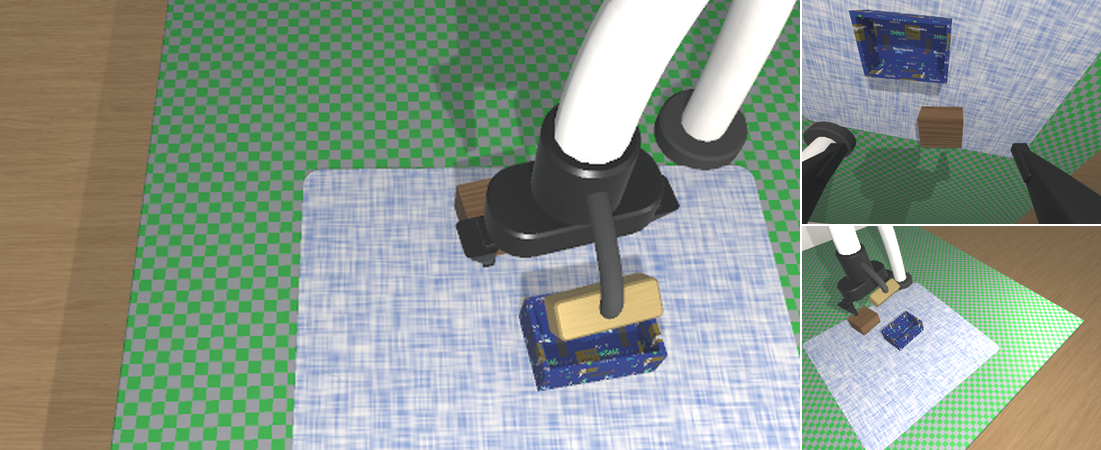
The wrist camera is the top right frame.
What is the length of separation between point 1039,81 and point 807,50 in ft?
1.171

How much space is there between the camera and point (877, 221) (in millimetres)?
578

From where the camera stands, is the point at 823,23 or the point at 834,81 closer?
the point at 823,23

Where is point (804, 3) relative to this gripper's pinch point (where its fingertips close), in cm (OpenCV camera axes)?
(-17.3, -15.9, 9.8)

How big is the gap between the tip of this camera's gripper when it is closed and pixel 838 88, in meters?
0.251

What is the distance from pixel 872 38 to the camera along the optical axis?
20.5 centimetres

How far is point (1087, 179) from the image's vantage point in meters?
1.702

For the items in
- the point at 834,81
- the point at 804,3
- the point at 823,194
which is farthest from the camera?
the point at 823,194

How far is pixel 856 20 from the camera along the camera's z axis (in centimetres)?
16.8

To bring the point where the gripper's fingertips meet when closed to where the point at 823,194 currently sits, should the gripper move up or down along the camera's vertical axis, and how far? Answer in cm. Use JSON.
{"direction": "down", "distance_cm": 23.3}

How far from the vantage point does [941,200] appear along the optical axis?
18.96 inches

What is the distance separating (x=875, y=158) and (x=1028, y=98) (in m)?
0.357

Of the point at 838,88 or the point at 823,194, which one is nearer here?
the point at 838,88

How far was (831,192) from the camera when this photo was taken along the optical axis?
465 millimetres

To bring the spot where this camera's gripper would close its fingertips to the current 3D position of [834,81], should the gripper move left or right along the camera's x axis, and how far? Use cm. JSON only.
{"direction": "left", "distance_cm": 18.0}

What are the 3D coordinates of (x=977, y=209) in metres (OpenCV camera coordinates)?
(0.087, 0.324, 0.511)

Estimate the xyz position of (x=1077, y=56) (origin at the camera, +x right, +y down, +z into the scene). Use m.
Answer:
(0.185, -0.081, 0.225)

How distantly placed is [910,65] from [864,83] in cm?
8.8

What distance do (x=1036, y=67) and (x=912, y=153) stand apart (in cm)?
29.9

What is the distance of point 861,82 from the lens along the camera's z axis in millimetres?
255

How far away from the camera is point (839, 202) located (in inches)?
19.74

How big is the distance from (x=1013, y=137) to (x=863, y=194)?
46.6cm

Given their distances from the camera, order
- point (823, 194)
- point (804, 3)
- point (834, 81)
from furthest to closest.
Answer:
point (823, 194), point (834, 81), point (804, 3)

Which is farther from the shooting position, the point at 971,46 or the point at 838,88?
the point at 838,88

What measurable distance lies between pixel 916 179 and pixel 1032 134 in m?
0.311

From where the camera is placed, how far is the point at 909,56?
0.227 m

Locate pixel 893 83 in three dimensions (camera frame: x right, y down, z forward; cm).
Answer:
(-9.5, -4.7, 25.5)
